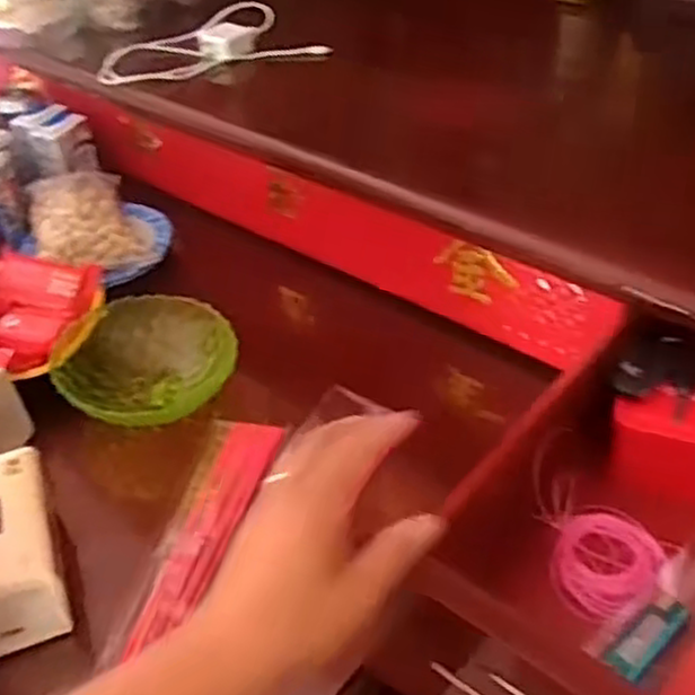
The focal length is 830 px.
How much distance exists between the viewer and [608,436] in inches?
24.23

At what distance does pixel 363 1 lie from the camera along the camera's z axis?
126.8 centimetres

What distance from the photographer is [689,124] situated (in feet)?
3.405

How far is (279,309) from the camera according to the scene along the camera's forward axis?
3.228 feet

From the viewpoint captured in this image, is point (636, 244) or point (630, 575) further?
point (636, 244)

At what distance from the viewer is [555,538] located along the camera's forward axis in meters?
0.576

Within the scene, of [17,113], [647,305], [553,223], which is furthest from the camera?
[553,223]

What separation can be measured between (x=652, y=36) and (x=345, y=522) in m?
0.889

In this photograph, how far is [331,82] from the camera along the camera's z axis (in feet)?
4.401

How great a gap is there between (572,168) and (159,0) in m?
0.596

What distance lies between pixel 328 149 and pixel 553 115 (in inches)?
15.97

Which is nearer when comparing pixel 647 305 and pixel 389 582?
pixel 389 582

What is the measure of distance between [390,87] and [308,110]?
0.143m

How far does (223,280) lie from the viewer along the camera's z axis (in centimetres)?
101.4

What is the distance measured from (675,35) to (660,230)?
0.252 meters

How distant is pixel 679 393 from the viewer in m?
0.598

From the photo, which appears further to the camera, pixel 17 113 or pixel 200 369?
pixel 17 113

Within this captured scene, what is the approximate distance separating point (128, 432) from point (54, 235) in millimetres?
264

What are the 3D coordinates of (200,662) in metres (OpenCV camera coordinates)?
(-0.060, 0.128, 0.341)

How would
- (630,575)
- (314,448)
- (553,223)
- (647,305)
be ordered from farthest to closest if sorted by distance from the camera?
(553,223)
(647,305)
(630,575)
(314,448)

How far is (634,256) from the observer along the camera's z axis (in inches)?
45.22

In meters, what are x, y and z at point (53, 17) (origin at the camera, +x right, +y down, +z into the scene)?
(-0.351, -0.395, 0.988)

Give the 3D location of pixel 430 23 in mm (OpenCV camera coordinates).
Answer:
(132, -517, 1300)
